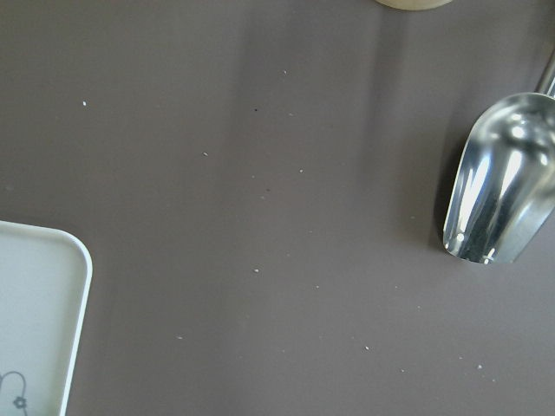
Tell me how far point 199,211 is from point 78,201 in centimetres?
10.6

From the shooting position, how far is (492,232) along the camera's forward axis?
365 millimetres

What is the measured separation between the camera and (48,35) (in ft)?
1.19

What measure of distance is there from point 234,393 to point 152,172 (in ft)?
0.68

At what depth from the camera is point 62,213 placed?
1.150 feet

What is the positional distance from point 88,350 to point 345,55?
1.151ft

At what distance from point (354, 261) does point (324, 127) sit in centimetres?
12.5

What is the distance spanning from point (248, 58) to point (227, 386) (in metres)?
0.30

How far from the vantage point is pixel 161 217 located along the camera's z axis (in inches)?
13.99

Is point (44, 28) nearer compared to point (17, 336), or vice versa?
point (17, 336)

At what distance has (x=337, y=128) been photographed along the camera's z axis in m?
0.37

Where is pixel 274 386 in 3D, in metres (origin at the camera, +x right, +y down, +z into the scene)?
(-0.003, 0.159, 0.352)

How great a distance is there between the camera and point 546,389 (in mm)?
364

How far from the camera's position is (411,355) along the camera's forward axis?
0.36 m

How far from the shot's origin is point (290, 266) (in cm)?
36.0

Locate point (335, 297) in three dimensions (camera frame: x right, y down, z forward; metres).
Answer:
(0.052, 0.082, 0.360)

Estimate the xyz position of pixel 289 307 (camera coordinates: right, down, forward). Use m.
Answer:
(0.010, 0.090, 0.357)

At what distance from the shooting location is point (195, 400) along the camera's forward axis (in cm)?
34.7

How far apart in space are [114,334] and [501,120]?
391mm
